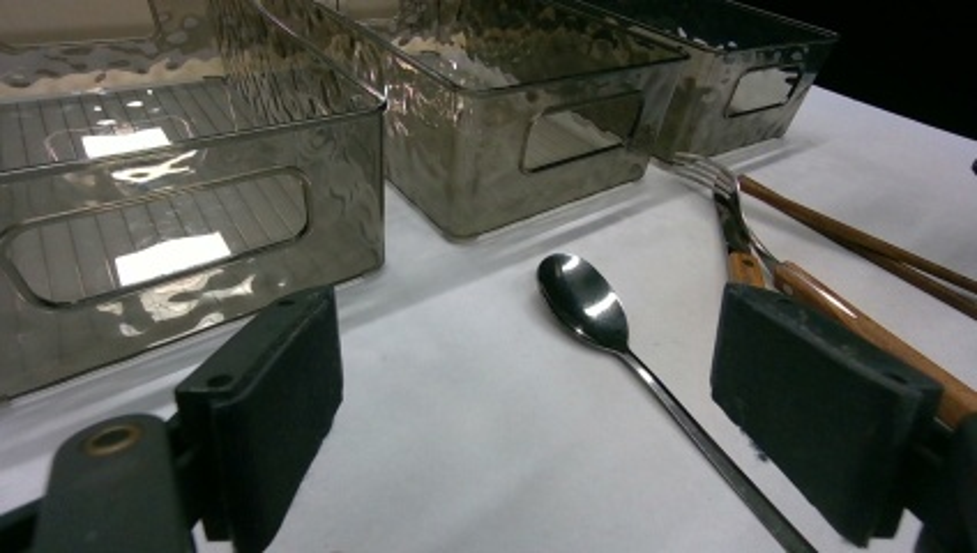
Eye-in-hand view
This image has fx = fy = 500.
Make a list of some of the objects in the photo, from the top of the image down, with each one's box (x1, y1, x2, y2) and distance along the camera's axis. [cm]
- clear gray plastic bin: [0, 0, 385, 399], 14.6 cm
- clear gray plastic bin: [265, 0, 687, 240], 20.9 cm
- clear gray plastic bin: [565, 0, 839, 161], 31.3 cm
- brown wooden chopstick: [740, 175, 977, 318], 27.3 cm
- silver metal spoon: [537, 253, 816, 551], 21.1 cm

